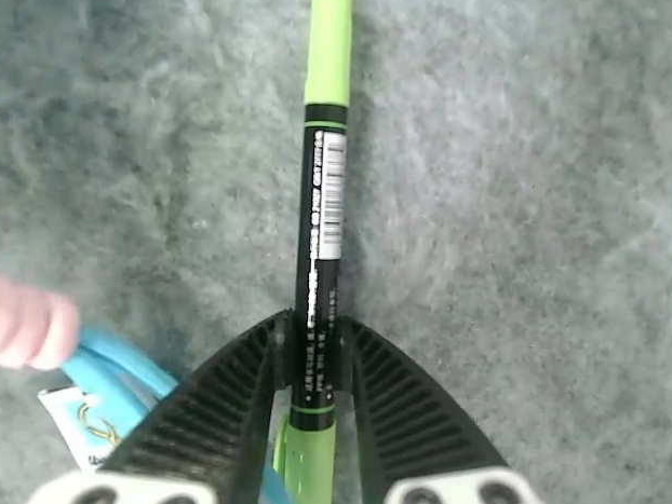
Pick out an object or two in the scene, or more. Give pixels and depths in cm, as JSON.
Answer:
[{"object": "pen", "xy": [323, 200], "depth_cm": 11.8}]

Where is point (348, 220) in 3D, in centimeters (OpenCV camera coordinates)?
(0.3, -0.9, 13.2)

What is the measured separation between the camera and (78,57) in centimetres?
12.7

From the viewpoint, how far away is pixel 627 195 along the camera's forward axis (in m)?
0.134

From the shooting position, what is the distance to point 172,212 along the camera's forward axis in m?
0.131

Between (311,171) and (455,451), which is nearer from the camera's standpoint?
(455,451)

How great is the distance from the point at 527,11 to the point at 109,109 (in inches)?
4.47

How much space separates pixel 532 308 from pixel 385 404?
0.195 ft

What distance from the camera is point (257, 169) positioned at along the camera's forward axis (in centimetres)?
13.1

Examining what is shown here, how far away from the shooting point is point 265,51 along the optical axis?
0.130m

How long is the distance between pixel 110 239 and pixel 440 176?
8.9 cm

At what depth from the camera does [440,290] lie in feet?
0.437

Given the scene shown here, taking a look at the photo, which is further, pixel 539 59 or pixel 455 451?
pixel 539 59

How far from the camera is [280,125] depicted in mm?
131

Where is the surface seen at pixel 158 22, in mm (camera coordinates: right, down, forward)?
(-46, -60, 128)

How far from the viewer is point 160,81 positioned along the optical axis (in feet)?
0.423

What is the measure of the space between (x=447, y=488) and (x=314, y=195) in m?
0.070
